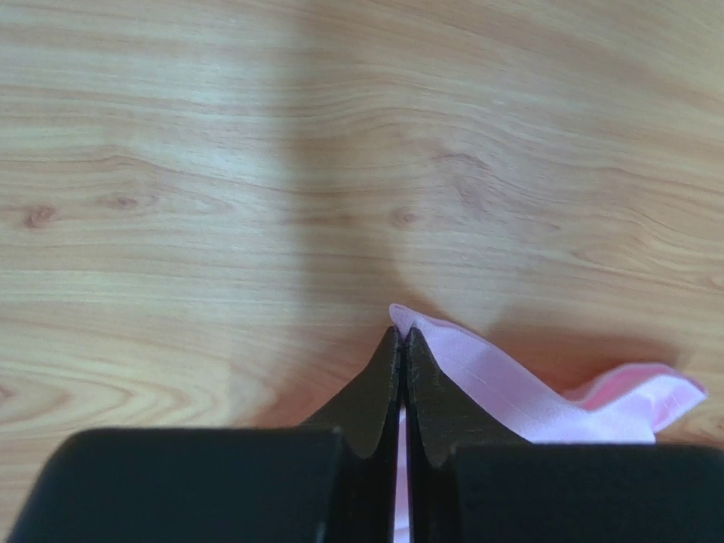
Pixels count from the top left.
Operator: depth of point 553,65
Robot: Around 0.120 m.
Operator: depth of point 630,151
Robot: Around 0.133 m.
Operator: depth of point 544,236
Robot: Around 0.146 m.
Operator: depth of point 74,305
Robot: Around 0.150 m.
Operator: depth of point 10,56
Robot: Around 0.115 m.
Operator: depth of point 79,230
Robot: Around 0.138 m.
